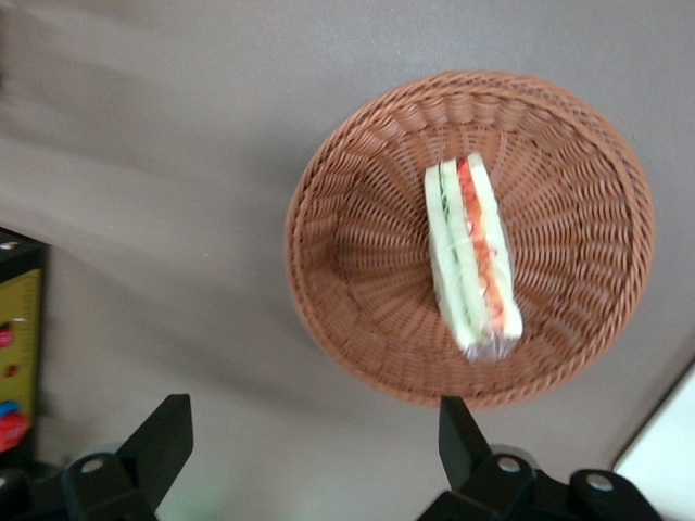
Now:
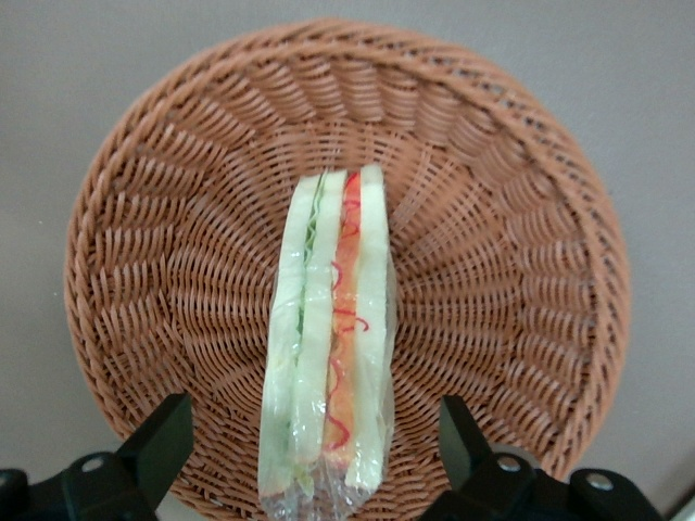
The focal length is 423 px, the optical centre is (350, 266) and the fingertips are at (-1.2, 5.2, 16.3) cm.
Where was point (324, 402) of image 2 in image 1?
[483, 297]
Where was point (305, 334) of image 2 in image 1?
[462, 263]
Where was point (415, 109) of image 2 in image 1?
[496, 112]
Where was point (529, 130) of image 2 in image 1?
[576, 118]
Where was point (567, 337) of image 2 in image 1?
[614, 240]
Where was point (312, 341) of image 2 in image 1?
[467, 266]
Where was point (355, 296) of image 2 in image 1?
[485, 236]
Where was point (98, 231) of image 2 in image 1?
[303, 227]
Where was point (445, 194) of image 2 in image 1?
[520, 161]
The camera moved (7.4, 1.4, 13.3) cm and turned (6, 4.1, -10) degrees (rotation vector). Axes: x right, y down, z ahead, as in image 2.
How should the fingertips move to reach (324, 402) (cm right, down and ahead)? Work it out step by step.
Match in image 1: (483, 297)
Lens distortion: small
Corrected for the turn = (483, 297) rotated by (-6, -4.1, 10) degrees = (441, 361)
Parallax in x = 441 - 324 = 117 px
Pixels from centre = 441 - 350 = 91 px
Depth = (focal length * move right - pixels from centre * move ahead) / parallax = (423 * 7.4 - 91 * 13.3) / 117 = (3130.2 - 1210.3) / 117 = 1919.9 / 117 = 16.4 cm
Right of the camera = (x - centre x) * depth / focal length = (324 - 350) * 16.4 / 423 = -1.0 cm
Down from the camera = (y - centre y) * depth / focal length = (402 - 266) * 16.4 / 423 = 5.3 cm
From the fingertips = (right, down, depth) - fingertips = (-1.0, 5.3, 16.4) - (-1.2, 5.2, 16.3) = (0.2, 0.1, 0.1) cm
Would the fingertips close on that exact spot? yes
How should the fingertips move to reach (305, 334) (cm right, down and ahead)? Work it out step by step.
Match in image 1: (462, 263)
Lens distortion: small
Corrected for the turn = (462, 263) rotated by (-6, -4.1, 10) degrees = (426, 324)
Parallax in x = 426 - 305 = 121 px
Pixels from centre = 426 - 350 = 76 px
Depth = (focal length * move right - pixels from centre * move ahead) / parallax = (423 * 7.4 - 76 * 13.3) / 121 = (3130.2 - 1010.8) / 121 = 2119.4 / 121 = 17.5 cm
Right of the camera = (x - centre x) * depth / focal length = (305 - 350) * 17.5 / 423 = -1.9 cm
Down from the camera = (y - centre y) * depth / focal length = (334 - 266) * 17.5 / 423 = 2.8 cm
From the fingertips = (right, down, depth) - fingertips = (-1.9, 2.8, 17.5) - (-1.2, 5.2, 16.3) = (-0.7, -2.4, 1.2) cm
Would the fingertips close on that exact spot? no
